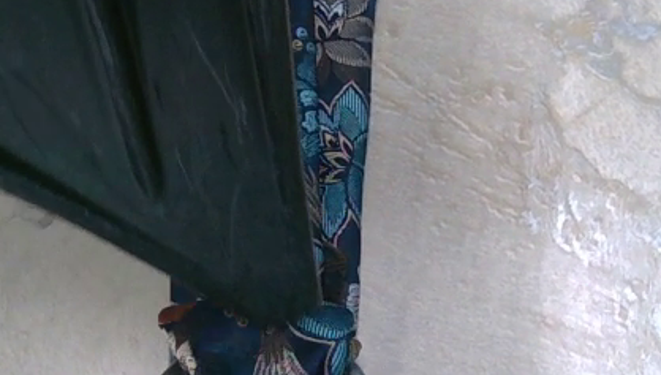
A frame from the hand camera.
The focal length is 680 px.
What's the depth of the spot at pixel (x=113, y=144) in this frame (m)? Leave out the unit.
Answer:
0.099
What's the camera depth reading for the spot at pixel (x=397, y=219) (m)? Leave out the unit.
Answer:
0.166
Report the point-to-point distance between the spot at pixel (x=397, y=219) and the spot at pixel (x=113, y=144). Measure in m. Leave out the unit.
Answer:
0.083
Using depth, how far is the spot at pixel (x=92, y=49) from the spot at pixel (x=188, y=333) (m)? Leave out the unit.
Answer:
0.060
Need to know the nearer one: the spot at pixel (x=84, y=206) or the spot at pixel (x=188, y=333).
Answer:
spot at pixel (x=84, y=206)
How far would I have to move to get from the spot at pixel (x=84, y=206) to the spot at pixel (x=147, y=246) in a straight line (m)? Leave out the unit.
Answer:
0.011
